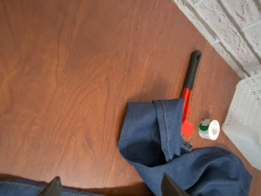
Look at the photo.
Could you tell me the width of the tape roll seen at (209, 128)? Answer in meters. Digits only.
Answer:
0.062
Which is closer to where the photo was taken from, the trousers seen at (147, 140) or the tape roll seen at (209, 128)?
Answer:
trousers
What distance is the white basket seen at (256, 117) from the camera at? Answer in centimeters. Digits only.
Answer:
34.1
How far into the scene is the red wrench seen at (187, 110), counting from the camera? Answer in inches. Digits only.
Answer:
12.7
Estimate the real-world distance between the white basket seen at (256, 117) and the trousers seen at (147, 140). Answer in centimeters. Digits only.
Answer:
31.8
